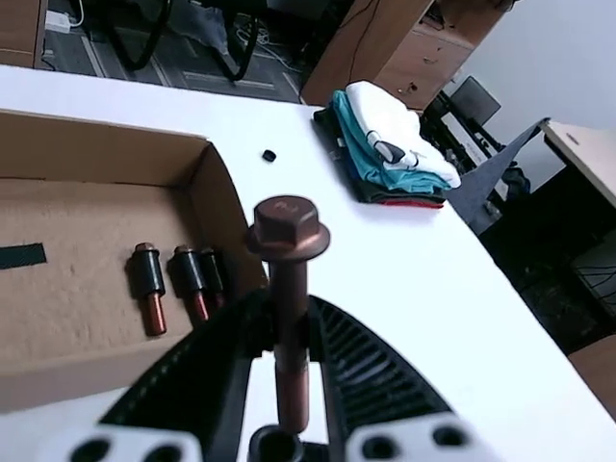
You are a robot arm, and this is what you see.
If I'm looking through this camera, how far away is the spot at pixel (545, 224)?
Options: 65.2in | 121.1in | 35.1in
65.2in
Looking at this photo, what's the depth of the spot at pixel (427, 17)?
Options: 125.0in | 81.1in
81.1in
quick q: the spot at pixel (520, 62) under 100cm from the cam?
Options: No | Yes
No
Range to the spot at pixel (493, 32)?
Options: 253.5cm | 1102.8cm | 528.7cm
253.5cm
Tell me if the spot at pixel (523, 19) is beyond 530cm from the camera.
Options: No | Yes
No
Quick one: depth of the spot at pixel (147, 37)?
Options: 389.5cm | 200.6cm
200.6cm
